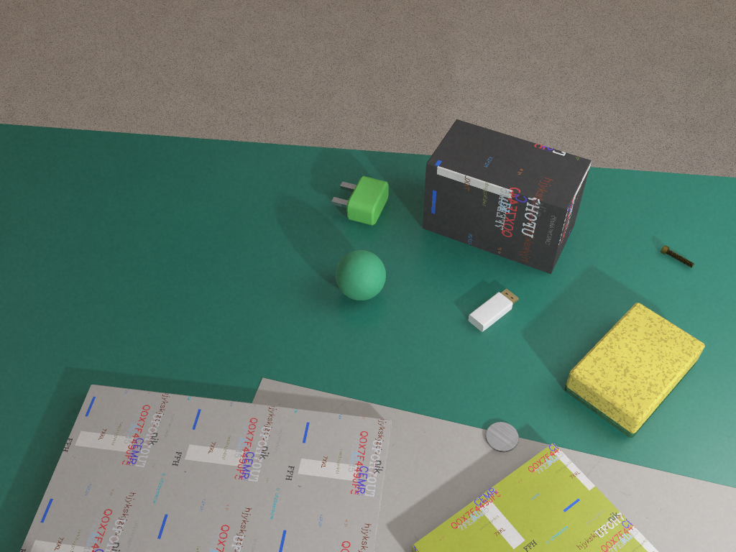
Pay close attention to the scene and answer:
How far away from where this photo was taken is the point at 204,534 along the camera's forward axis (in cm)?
53.9

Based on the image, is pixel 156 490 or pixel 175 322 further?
pixel 175 322

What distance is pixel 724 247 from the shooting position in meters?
0.714

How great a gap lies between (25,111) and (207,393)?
163.3 cm

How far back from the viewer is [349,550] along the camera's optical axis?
530 mm

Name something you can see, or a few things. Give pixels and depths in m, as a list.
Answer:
- coin (502, 437): 0.593 m
- ball (360, 275): 0.651 m

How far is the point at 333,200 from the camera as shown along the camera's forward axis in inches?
29.12

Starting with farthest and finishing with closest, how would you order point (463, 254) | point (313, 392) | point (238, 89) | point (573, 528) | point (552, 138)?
point (238, 89), point (552, 138), point (463, 254), point (313, 392), point (573, 528)

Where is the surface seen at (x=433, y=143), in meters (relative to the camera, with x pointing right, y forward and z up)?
(0.155, 1.893, 0.317)

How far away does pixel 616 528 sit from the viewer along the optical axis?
1.760 ft

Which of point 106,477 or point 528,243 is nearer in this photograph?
point 106,477

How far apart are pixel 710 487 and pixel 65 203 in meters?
0.612

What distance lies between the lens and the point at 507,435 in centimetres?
59.4

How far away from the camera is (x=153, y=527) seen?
1.779 feet

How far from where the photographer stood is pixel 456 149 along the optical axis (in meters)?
0.682

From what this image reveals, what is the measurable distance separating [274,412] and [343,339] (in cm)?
9.1

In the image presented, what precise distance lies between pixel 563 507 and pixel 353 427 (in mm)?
158

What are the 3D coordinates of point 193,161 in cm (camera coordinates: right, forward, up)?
(-17.6, 79.9, 11.5)
